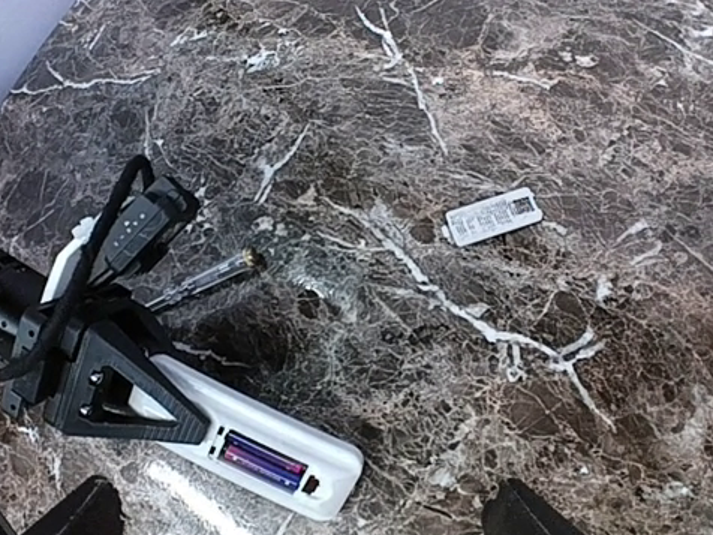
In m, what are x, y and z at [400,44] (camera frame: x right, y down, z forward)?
(0.037, -0.171, 0.370)

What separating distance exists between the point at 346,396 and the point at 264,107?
232mm

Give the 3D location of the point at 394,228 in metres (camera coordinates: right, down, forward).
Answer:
(0.024, -0.024, 0.321)

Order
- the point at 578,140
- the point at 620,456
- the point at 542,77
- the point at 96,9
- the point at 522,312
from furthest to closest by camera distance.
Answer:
the point at 96,9
the point at 542,77
the point at 578,140
the point at 522,312
the point at 620,456

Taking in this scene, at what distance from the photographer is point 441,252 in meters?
0.307

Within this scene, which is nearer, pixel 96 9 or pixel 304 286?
pixel 304 286

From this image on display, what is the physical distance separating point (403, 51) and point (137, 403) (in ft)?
1.004

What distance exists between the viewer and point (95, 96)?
47.0 cm

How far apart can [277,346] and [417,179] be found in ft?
0.456

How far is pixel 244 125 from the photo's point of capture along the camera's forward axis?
38.7 centimetres

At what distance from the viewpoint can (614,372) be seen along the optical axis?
0.836 feet

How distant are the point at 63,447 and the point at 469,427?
0.989 feet

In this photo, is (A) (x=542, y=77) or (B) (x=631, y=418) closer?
(B) (x=631, y=418)

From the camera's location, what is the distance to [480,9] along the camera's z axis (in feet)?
1.179

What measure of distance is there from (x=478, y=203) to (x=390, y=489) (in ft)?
0.572

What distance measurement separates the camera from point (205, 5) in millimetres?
463

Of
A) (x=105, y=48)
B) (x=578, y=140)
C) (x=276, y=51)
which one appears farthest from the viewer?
(x=105, y=48)

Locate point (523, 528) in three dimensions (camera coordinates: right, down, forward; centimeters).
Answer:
(3.1, 4.6, 8.1)

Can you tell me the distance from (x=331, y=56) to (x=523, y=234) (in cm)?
21.0

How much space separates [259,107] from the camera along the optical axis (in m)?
0.389

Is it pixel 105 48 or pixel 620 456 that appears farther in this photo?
pixel 105 48

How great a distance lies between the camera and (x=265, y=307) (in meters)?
0.329

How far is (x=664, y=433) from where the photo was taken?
0.773 ft
